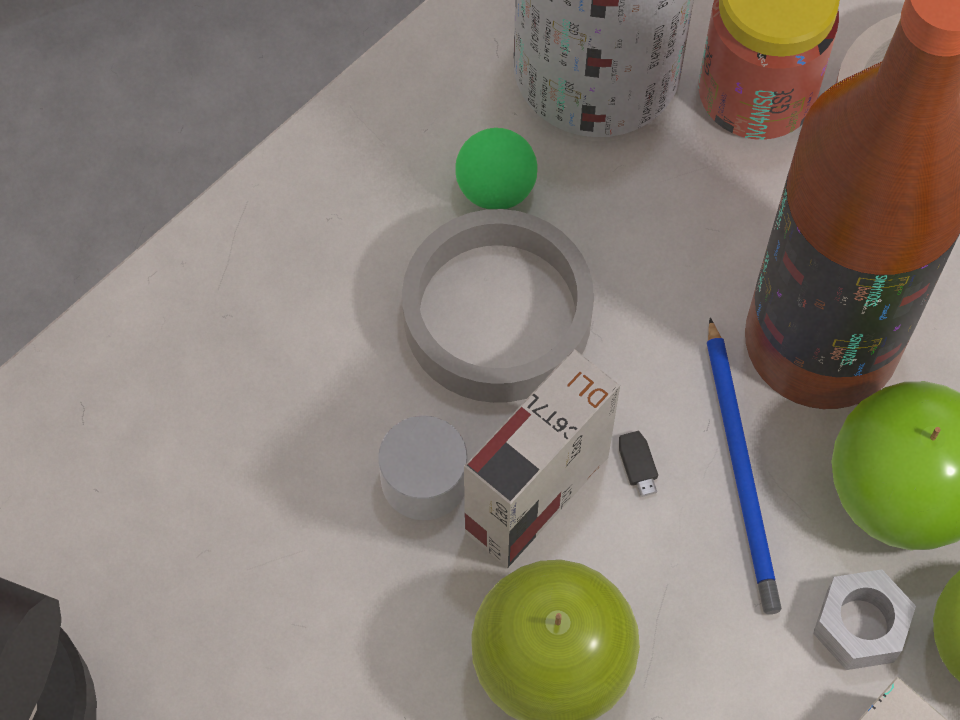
Estimate how far from the lens the box at [539, 458] is. [centimetres] -> 90.1
I'd like the distance from the camera to the plug at [638, 462]. [centimetres] -> 99.2
Please tell me the depth of the nut at [876, 595] as seen from the camera. [centimetres] -> 95.9
Camera distance of the pen at [743, 472]? [centimetres] -> 98.7
Please compare point [67, 38] and point [883, 645] and say which is nearer to the camera. -> point [883, 645]
The box at [539, 458] from the plug at [638, 462], distance? [centimetres] -> 10.4
Point [112, 625] is how far from the camera? [centimetres] -> 96.6
